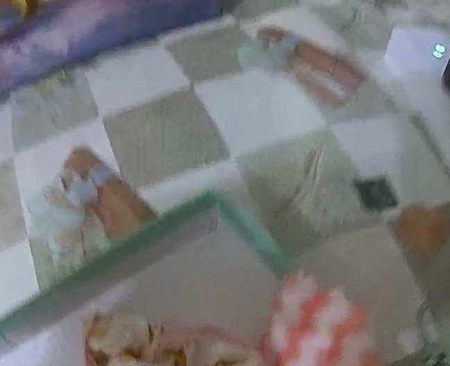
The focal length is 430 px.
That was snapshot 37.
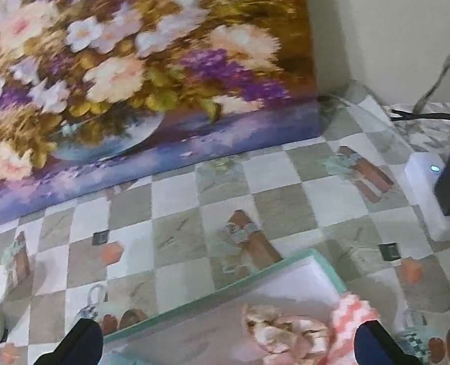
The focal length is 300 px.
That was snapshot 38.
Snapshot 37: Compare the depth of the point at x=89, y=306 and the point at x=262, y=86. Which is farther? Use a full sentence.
In terms of distance to the camera, between the point at x=89, y=306 and the point at x=262, y=86 the larger belongs to the point at x=262, y=86.
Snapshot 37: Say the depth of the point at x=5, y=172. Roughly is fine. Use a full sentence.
The z-distance from the camera to the point at x=5, y=172 is 252 mm.
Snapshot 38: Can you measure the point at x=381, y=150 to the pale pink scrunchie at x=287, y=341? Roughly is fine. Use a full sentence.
The 3D distance between the point at x=381, y=150 and the pale pink scrunchie at x=287, y=341 comes to 291 mm.
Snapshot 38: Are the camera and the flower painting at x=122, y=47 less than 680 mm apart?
yes
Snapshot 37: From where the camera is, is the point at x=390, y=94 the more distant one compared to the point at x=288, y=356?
yes
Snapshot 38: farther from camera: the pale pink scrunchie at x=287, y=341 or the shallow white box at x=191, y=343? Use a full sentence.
As for the pale pink scrunchie at x=287, y=341 and the shallow white box at x=191, y=343, the farther away is the shallow white box.
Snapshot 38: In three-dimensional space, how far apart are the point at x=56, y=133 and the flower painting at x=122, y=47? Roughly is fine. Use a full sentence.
A straight line from the point at x=56, y=133 to the flower painting at x=122, y=47 would be 144 mm long.
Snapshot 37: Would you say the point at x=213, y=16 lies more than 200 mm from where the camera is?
yes
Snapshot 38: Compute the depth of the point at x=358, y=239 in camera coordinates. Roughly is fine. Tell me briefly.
The point at x=358, y=239 sits 297 mm from the camera.
